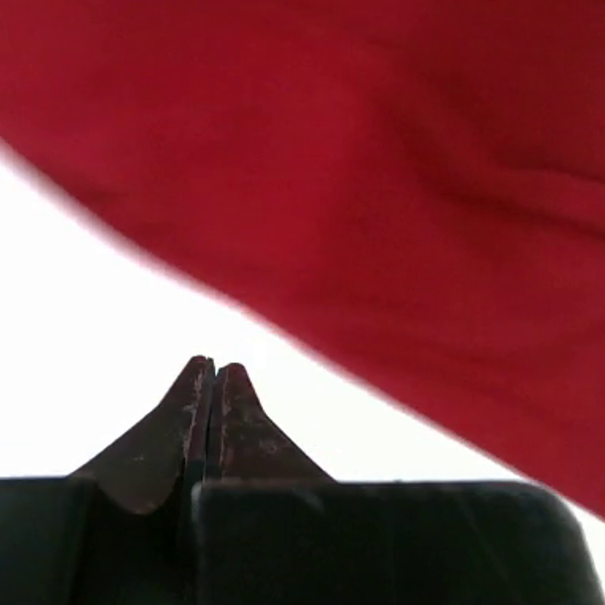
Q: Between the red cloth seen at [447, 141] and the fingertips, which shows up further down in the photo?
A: The fingertips.
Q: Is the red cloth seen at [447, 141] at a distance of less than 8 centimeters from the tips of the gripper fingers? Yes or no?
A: No.
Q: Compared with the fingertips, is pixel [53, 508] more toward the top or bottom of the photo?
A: Bottom.
